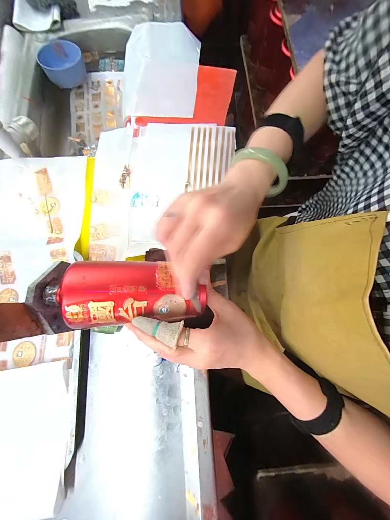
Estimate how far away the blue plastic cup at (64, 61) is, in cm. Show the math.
Edge pixels: (38, 63), (84, 63)
Physical size ≈ 12.9 cm
Size in the image = 84 - 38 = 46 px
Focal length ≈ 200 px
Distance = focal length * physical size / size in the image = 200 * 12.9 / 46 = 56.1 cm
